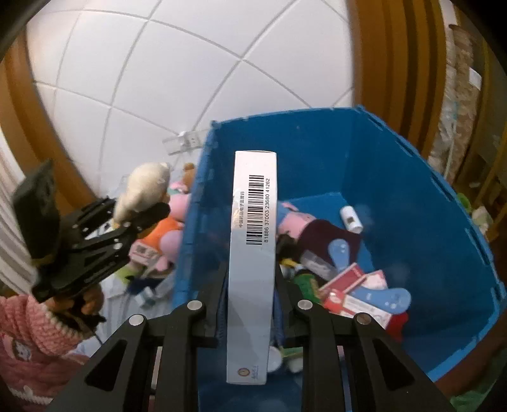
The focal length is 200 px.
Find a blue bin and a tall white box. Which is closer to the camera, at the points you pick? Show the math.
Blue bin: pixel (396, 164), depth: about 30.4 cm
Tall white box: pixel (253, 205), depth: about 10.4 cm
Comparison: 10.4 < 30.4
Closer to the camera: tall white box
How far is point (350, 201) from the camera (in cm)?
53.2
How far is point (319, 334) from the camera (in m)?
0.059
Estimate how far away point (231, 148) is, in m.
0.487
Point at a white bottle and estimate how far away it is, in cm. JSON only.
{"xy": [351, 218], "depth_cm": 48.4}
